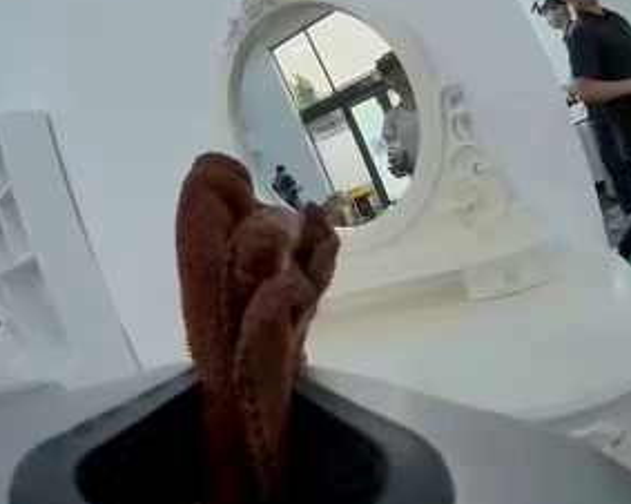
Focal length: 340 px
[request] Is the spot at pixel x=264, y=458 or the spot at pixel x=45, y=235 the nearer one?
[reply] spot at pixel x=264, y=458
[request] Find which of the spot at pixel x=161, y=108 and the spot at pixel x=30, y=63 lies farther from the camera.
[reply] spot at pixel x=30, y=63
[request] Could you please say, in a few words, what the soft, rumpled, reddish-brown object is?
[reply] A reddish-brown cloth
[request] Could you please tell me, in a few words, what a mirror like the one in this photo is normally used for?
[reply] Looking at one's reflection
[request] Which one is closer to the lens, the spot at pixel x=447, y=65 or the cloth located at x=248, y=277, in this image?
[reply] cloth located at x=248, y=277
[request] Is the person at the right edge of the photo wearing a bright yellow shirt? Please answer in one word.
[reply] No
